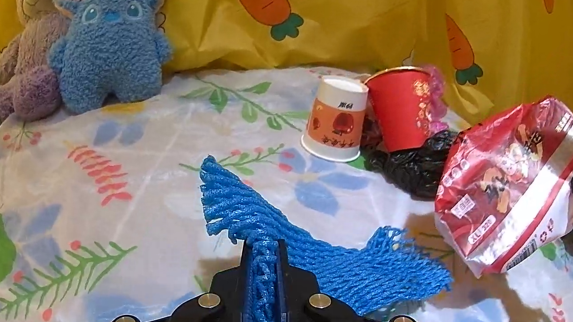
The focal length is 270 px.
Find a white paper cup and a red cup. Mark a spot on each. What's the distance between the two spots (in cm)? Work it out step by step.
White paper cup: pixel (332, 135), depth ≈ 27.7 cm
Red cup: pixel (399, 92), depth ≈ 23.8 cm
Offset across the image ≈ 7.6 cm
Depth offset = 27.7 - 23.8 = 3.9 cm
Total distance = √(offset across the image² + depth offset²) = √(7.6² + 3.9²) = 8.5 cm
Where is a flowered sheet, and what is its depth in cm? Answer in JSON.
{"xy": [54, 227], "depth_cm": 17.3}
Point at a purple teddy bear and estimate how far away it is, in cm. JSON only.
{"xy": [37, 96], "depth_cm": 26.8}
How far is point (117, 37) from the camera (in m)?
0.303
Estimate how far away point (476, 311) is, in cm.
14.6
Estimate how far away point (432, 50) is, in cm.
47.5
